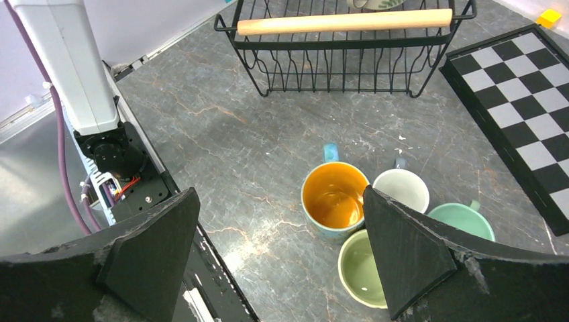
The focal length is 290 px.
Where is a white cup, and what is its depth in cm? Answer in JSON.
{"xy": [398, 182], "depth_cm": 38.1}
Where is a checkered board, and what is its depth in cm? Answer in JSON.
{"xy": [506, 73], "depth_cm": 45.8}
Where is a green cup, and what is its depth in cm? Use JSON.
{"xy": [461, 216], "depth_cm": 37.6}
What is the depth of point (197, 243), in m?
0.46
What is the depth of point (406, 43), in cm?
37.2
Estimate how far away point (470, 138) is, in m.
0.46
